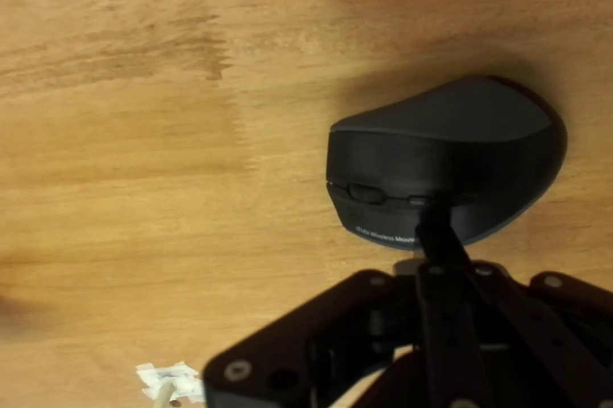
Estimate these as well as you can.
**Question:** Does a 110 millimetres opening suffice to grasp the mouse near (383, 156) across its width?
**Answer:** yes

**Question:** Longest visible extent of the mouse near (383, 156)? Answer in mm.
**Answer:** 98 millimetres

